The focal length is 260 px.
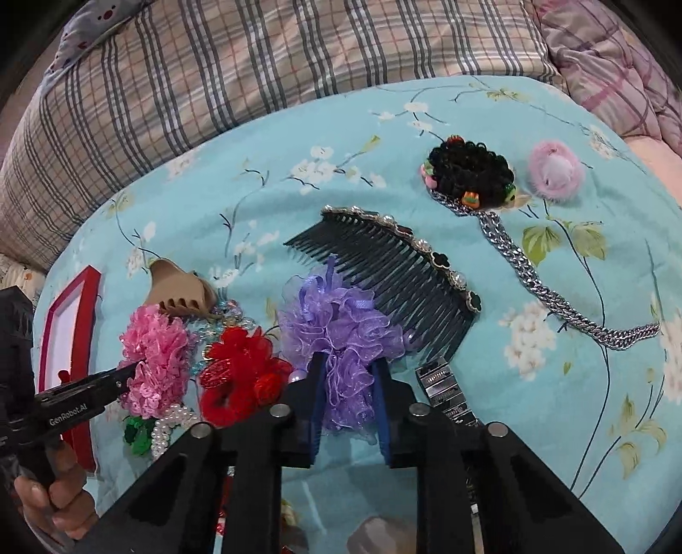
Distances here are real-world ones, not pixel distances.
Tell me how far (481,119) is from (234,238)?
0.850ft

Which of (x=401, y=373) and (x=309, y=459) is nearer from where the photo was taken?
(x=309, y=459)

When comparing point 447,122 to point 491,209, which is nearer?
point 491,209

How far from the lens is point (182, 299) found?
6.96 inches

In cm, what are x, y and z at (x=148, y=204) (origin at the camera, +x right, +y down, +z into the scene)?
(-27.0, -11.9, 26.9)

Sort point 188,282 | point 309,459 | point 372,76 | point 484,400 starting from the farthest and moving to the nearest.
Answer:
point 372,76 → point 188,282 → point 484,400 → point 309,459

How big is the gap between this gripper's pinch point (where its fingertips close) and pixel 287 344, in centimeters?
3.3

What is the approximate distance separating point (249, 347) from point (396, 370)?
79 millimetres

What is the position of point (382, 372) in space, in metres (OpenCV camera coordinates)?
(0.015, 0.033, 0.103)

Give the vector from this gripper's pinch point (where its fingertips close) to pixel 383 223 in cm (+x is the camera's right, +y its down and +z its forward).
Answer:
(2.0, -7.5, 1.5)

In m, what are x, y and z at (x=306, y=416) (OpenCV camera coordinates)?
(-0.013, 0.040, 0.077)

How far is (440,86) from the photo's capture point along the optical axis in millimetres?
238

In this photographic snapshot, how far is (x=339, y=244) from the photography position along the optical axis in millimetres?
160

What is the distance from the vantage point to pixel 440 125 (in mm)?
196

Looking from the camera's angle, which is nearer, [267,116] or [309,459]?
[309,459]

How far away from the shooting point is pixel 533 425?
88 millimetres

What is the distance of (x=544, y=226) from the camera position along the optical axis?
131mm

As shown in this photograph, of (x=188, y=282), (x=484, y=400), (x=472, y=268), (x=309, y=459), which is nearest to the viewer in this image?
(x=309, y=459)

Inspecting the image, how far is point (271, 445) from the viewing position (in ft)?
0.20

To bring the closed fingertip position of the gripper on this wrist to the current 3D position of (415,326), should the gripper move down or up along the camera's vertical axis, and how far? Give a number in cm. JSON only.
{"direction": "up", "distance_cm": 1.9}

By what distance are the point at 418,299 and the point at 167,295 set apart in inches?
7.59

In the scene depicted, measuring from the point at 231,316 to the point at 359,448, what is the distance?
12.3cm

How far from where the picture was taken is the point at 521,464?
0.05 meters

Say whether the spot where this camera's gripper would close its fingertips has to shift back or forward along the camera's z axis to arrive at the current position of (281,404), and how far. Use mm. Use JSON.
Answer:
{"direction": "back", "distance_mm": 49}

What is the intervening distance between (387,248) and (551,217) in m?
0.12

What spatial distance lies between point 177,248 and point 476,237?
268 mm

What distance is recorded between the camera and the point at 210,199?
0.23 meters
